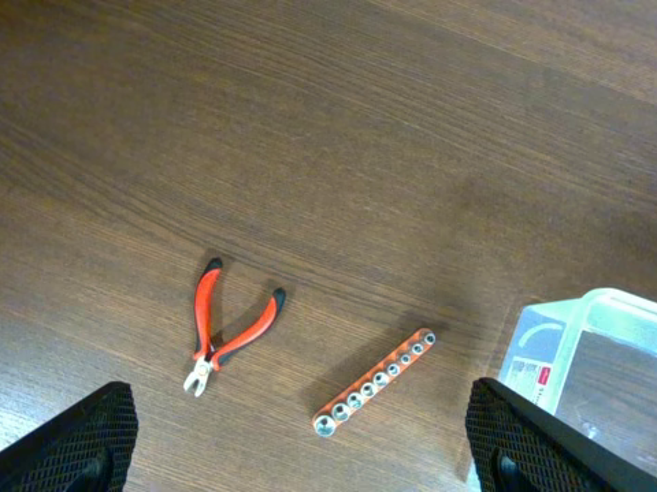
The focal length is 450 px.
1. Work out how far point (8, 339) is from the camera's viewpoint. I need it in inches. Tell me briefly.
Estimated at 13.8 inches.
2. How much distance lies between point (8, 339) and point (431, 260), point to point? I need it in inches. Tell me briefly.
It comes to 14.2 inches.
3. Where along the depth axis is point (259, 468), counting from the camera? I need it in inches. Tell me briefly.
Maybe 13.9 inches.
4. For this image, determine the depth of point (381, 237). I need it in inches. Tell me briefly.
It's about 15.2 inches away.
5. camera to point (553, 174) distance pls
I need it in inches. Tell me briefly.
Point (553, 174) sits about 15.9 inches away.
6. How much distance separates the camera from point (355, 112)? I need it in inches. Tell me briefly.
Depth: 15.8 inches.
